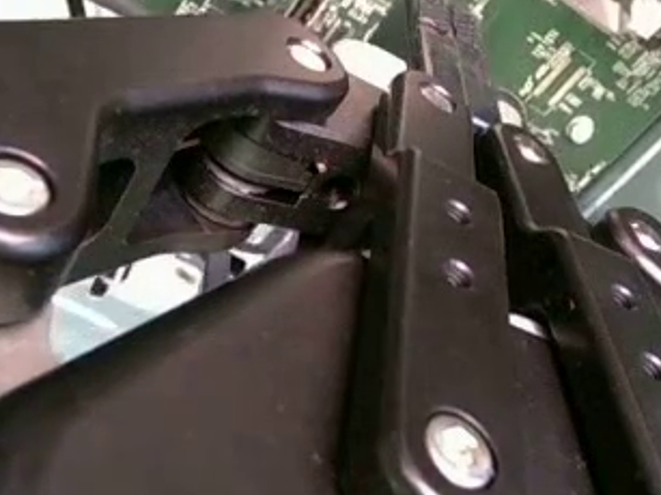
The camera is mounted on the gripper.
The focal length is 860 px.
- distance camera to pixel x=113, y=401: 66 millimeters
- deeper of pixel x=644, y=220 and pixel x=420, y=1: pixel x=420, y=1
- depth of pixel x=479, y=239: 96 millimeters
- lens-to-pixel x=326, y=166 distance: 121 millimeters
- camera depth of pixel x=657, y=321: 98 millimeters
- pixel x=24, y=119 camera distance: 79 millimeters
